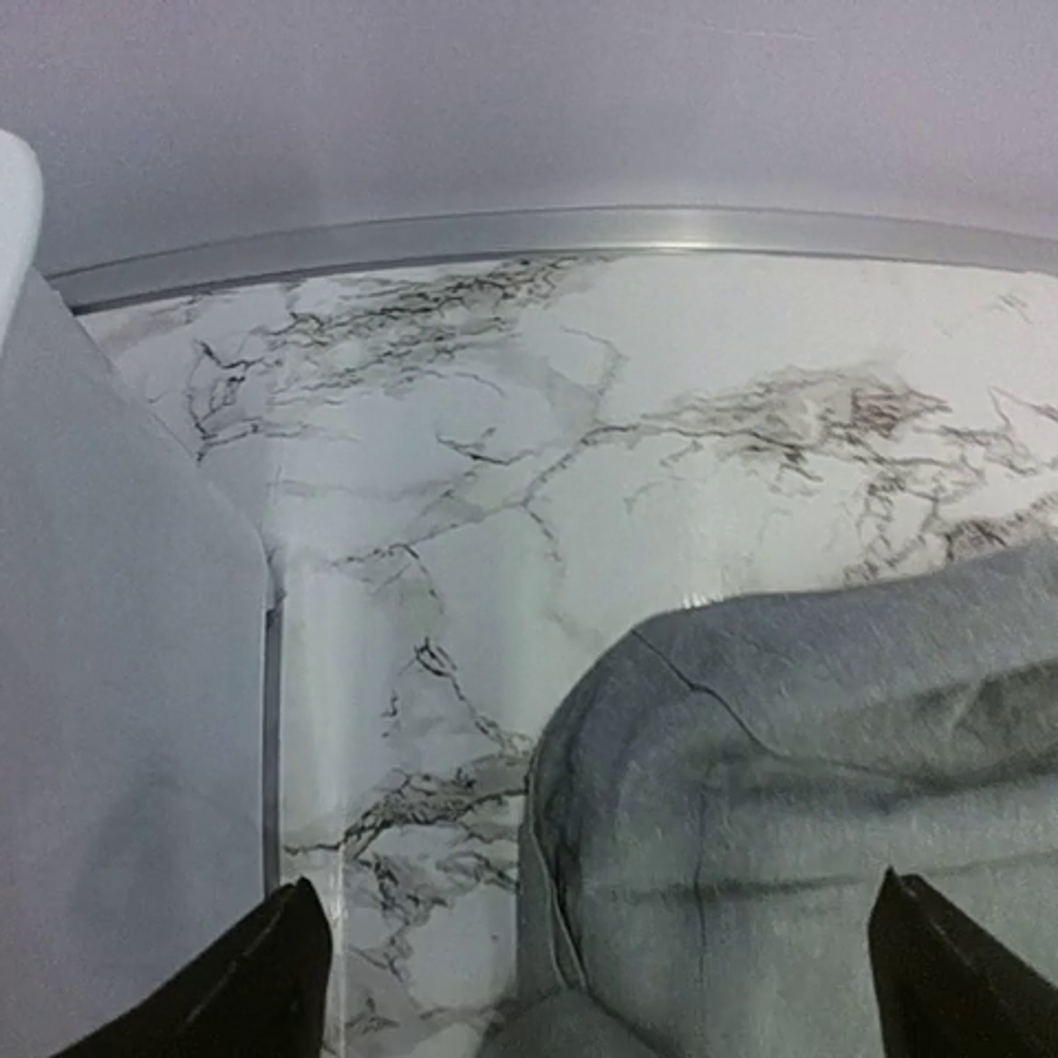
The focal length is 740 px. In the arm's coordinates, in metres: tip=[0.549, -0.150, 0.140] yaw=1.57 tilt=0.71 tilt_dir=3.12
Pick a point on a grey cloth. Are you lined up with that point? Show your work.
Grey cloth: pixel (1037, 728)
Going straight down, the gripper lands at: (598, 851)
Error right in the image: about 0.130 m
Error up in the image: about 0.023 m
Image right, in the arm's axes = (cos(yaw), sin(yaw)) = (cos(1.57), sin(1.57)) = (0.001, 1.000)
Image up, in the arm's axes = (-sin(yaw), cos(yaw)) = (-1.000, 0.001)
Move = error right * image right + error up * image up = 0.130 * (0.001, 1.000) + 0.023 * (-1.000, 0.001) = (-0.023, 0.130) m
Goal = tip + move = (0.549, -0.150) + (-0.023, 0.130) = (0.526, -0.020) m
Distance to move = sqrt((-0.023)^2 + 0.130^2) = 0.132 m
Lined up (within 0.02 m)? 0.132 >= 0.02, so no
